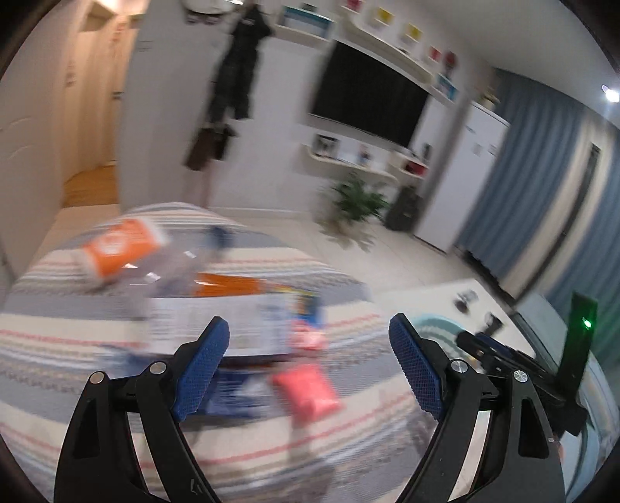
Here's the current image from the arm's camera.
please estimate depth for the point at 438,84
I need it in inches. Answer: About 64.0 in
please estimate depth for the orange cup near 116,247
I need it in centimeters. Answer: About 21.3 cm
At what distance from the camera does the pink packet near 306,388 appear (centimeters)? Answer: About 19.8 cm
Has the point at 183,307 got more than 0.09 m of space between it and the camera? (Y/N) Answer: Y
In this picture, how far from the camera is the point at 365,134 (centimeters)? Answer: About 180.3 cm
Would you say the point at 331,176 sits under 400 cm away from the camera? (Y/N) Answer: Y
